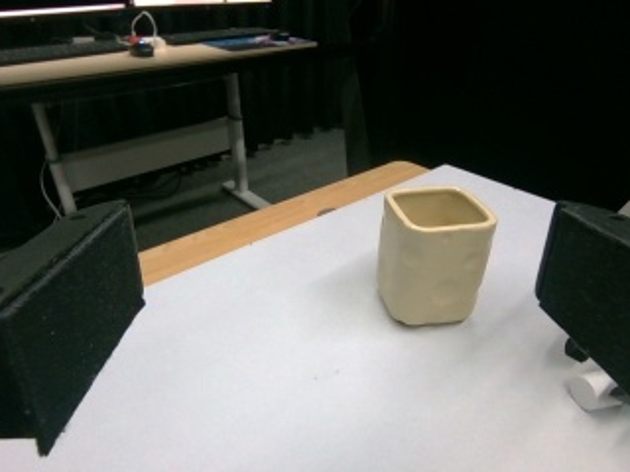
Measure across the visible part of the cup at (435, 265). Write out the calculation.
Physical span ≈ 13.0 cm
Endpoints: (431, 325), (441, 187)
Apparent span = √((441 - 431)² + (325 - 187)²) = 138 px
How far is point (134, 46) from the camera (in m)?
1.309
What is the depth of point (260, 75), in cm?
247.1
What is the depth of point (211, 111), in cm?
233.2
